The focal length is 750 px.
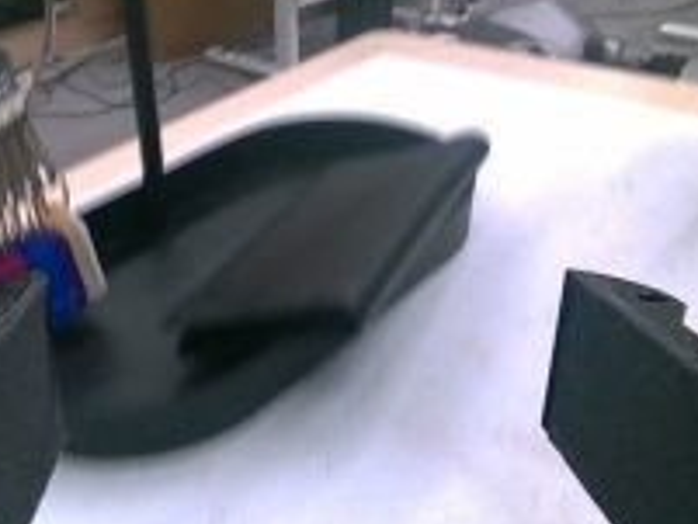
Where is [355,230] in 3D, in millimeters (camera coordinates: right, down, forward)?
(2, -13, 331)

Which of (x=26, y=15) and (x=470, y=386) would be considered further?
(x=26, y=15)

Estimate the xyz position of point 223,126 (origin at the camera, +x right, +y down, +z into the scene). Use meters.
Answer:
(-0.092, -0.099, 0.549)

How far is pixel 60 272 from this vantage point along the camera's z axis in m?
0.317

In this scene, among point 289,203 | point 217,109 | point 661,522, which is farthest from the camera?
point 217,109

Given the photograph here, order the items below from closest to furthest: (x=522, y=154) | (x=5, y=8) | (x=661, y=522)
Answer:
(x=661, y=522)
(x=522, y=154)
(x=5, y=8)

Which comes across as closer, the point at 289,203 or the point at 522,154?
the point at 289,203

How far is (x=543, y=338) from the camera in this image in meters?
0.351

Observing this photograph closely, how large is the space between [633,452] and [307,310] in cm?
19.0

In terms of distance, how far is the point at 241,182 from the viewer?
1.527 feet

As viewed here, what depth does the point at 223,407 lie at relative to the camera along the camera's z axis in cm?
28.3

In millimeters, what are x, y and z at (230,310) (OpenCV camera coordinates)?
(-48, 19, 298)

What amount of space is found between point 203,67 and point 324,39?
43.6 centimetres

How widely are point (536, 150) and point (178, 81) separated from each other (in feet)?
6.782

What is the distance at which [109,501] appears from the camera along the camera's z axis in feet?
0.850

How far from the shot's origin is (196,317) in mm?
303

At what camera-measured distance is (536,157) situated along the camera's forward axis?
50.7 cm

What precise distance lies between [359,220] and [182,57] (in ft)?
7.903

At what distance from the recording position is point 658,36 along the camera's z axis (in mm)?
2682

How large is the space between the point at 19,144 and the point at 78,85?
229.7cm

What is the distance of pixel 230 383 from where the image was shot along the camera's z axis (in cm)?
27.9

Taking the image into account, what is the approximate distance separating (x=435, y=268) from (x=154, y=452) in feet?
0.579
